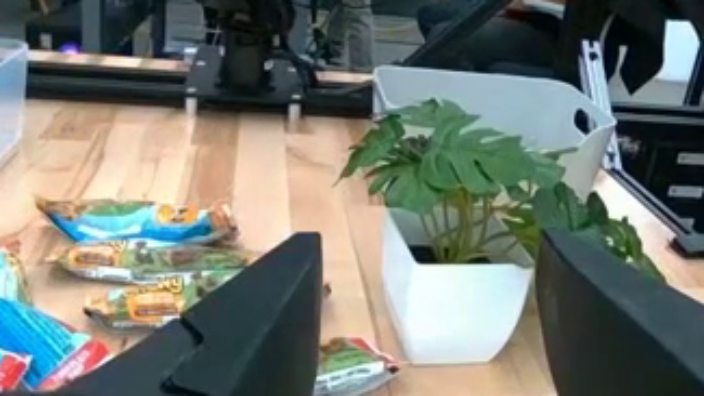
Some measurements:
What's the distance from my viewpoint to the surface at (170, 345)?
7.1 centimeters
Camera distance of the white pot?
36.6 centimeters
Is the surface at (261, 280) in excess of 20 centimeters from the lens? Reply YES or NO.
NO
